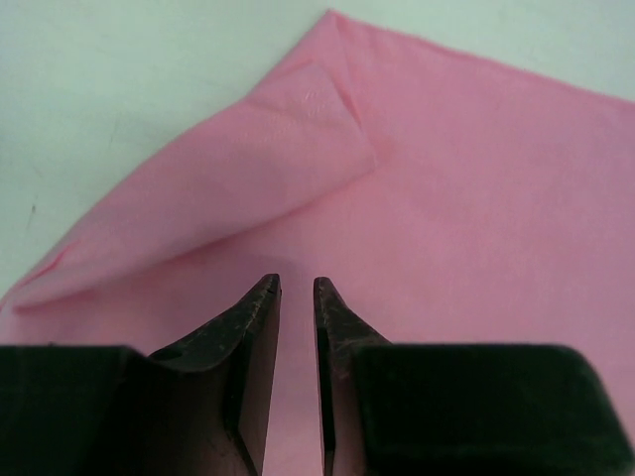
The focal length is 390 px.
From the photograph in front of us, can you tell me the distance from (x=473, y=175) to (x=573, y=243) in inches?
2.34

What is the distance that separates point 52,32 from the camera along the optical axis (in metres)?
0.17

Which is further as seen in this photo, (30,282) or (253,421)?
(30,282)

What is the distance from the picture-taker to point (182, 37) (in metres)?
0.17

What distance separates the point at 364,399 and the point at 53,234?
18.8 centimetres

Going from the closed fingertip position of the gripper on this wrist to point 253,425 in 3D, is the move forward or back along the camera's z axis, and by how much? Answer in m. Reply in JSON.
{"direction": "back", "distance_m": 0.064}

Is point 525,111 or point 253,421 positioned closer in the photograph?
point 253,421

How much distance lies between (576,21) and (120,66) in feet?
0.69

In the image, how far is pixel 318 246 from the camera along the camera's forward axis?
0.18 m

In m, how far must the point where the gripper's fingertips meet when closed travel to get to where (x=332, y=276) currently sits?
0.04

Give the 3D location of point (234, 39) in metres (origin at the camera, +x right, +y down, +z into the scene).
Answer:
(-0.034, -0.091, 0.174)

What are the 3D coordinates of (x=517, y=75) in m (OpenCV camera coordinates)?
(0.097, -0.077, 0.180)

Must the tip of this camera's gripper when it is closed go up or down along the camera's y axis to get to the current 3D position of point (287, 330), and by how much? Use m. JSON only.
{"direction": "down", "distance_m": 0.025}

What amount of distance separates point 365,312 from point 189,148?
109 millimetres

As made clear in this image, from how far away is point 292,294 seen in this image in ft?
0.59

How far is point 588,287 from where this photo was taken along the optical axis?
0.612ft

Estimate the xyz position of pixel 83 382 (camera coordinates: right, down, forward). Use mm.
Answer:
(-19, 12, 33)

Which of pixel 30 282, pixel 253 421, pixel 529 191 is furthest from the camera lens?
pixel 529 191

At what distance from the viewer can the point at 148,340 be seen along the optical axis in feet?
0.58

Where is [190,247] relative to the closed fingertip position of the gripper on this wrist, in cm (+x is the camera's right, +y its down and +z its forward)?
(-4.6, -1.4, 1.7)

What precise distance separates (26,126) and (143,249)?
8.0 centimetres

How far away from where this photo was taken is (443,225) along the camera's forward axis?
182 millimetres

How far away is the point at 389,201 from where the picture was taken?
0.18 meters

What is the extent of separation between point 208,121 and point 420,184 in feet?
0.33

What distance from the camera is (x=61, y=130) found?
0.17 meters

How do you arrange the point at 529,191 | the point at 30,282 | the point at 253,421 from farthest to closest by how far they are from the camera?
the point at 529,191 → the point at 30,282 → the point at 253,421
